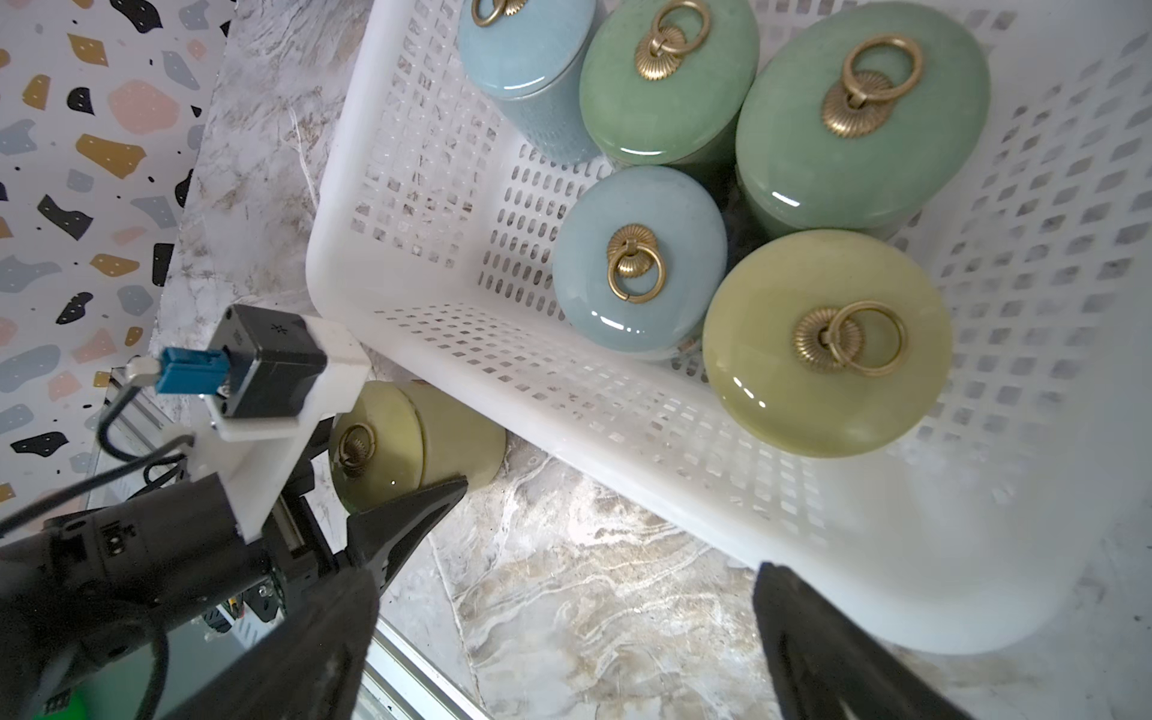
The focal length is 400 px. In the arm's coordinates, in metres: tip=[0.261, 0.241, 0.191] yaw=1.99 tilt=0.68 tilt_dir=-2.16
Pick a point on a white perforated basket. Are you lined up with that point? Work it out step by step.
White perforated basket: at (942, 533)
Going straight down, the gripper lands at: (640, 514)
Gap right in the picture ≈ 0.101 m
Gap up in the picture ≈ -0.002 m
Picture right, in the arm's axes = (cos(yaw), sin(yaw)) = (cos(1.99), sin(1.99)) = (-0.407, 0.913)
Picture up, in the arm's axes = (-sin(yaw), cos(yaw)) = (-0.913, -0.407)
Move = gap right × picture right + gap up × picture up = 0.101 × (-0.407, 0.913) + (-0.002) × (-0.913, -0.407) = (-0.039, 0.093) m
Target = tip + move = (0.261, 0.241) + (-0.039, 0.093) = (0.222, 0.334) m
Distance to move = √((-0.039)² + 0.093²) = 0.101 m
Lined up (within 0.02 m)? 0.101 ≥ 0.02, so no
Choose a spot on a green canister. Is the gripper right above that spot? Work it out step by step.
Green canister: at (669, 63)
Going straight down, the gripper lands at: (640, 514)
Gap right in the picture ≈ 0.014 m
Gap up in the picture ≈ 0.172 m
Picture right, in the arm's axes = (cos(yaw), sin(yaw)) = (cos(1.99), sin(1.99)) = (-0.407, 0.913)
Picture up, in the arm's axes = (-sin(yaw), cos(yaw)) = (-0.913, -0.407)
Move = gap right × picture right + gap up × picture up = 0.014 × (-0.407, 0.913) + 0.172 × (-0.913, -0.407) = (-0.163, -0.057) m
Target = tip + move = (0.261, 0.241) + (-0.163, -0.057) = (0.098, 0.184) m
Distance to move = √((-0.163)² + (-0.057)²) = 0.173 m
Lined up (within 0.02 m)? 0.173 ≥ 0.02, so no
